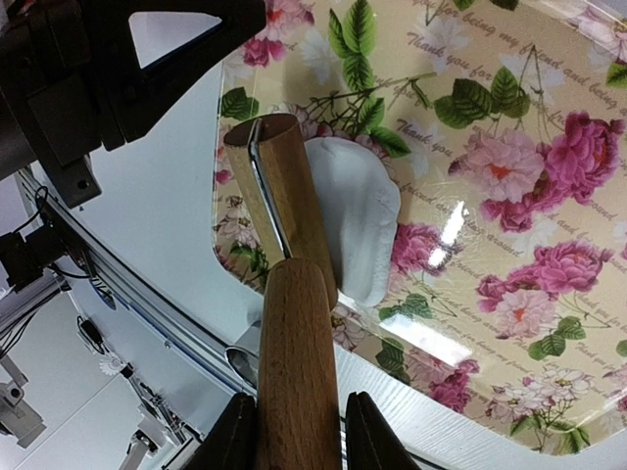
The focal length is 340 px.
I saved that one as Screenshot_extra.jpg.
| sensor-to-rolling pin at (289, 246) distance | 136 millimeters |
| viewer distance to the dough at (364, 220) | 153 millimeters |
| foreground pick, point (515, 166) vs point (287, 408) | Point (287, 408) |
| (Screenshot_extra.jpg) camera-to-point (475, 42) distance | 98 millimeters |
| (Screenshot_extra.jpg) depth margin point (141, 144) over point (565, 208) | 131 millimeters |
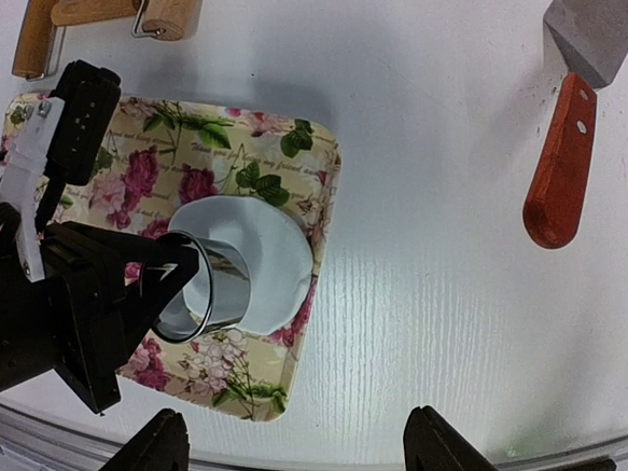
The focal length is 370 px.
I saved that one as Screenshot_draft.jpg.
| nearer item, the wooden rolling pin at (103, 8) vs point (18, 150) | Point (18, 150) |
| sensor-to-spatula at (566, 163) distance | 144 millimeters |
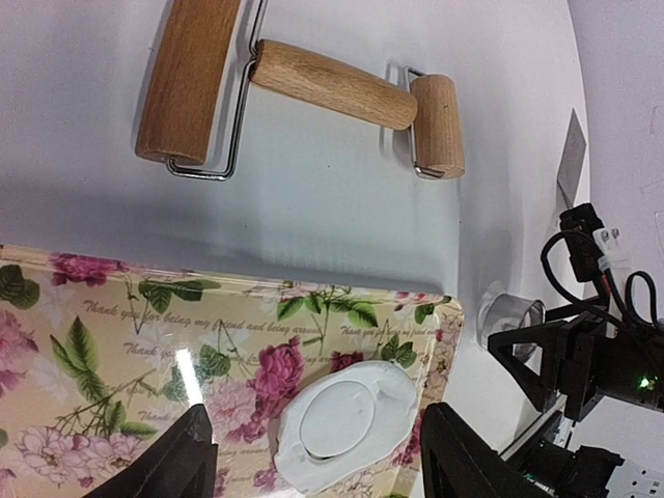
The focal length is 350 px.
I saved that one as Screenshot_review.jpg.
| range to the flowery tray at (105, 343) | 132 millimeters |
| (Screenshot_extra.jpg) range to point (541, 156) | 105 millimeters |
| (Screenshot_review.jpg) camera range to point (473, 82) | 251 millimeters |
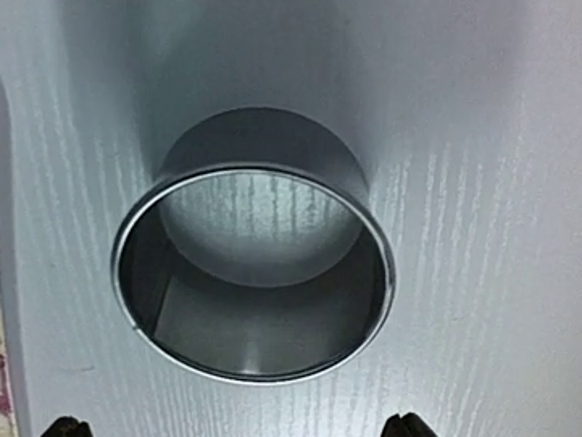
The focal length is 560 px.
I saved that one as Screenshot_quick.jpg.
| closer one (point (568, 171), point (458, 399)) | Point (568, 171) |
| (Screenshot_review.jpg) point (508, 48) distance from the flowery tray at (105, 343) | 398 millimeters |
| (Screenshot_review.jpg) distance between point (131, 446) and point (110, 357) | 50 millimeters |
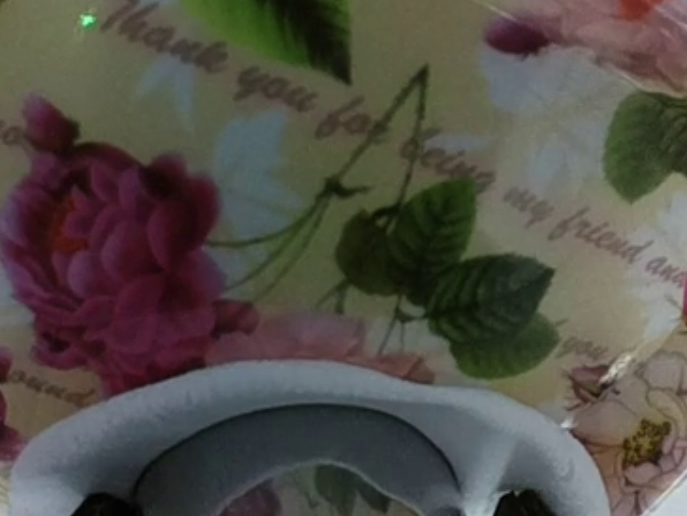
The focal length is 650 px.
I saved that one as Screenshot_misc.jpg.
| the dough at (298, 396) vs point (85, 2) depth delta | 25 millimeters |
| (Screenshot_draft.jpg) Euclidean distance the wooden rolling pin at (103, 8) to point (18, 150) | 165 millimeters |
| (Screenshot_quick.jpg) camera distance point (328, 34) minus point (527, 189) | -21 millimeters |
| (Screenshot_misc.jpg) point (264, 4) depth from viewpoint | 62 millimeters |
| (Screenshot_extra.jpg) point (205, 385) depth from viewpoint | 429 millimeters |
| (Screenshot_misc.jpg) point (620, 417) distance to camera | 97 millimeters |
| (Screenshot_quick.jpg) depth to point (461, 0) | 116 millimeters |
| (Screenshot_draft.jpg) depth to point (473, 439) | 257 millimeters |
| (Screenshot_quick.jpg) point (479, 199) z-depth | 143 millimeters |
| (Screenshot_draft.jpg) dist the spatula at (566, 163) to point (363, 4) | 165 millimeters |
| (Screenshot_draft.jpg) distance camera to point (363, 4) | 218 millimeters |
